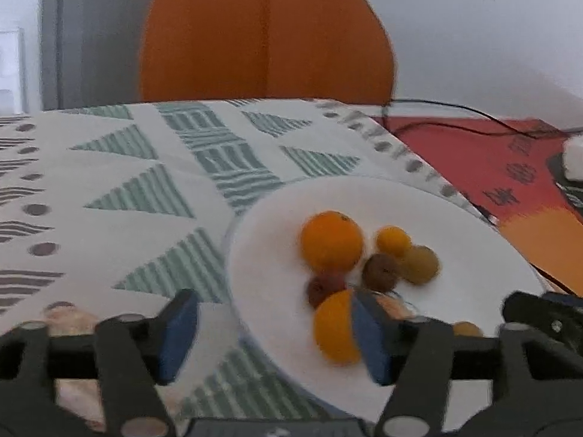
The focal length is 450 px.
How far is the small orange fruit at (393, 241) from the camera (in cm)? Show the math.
Actual size ≈ 2.6 cm
Opposite edges: (375, 235), (410, 247)
Size in the image = √((410 − 375)² + (247 − 235)²) = 37 px
Depth = focal length × actual size / size in the image = 450 × 2.6 / 37 = 31.6 cm
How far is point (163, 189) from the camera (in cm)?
33.7
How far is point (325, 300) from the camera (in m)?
0.25
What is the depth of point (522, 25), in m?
0.79
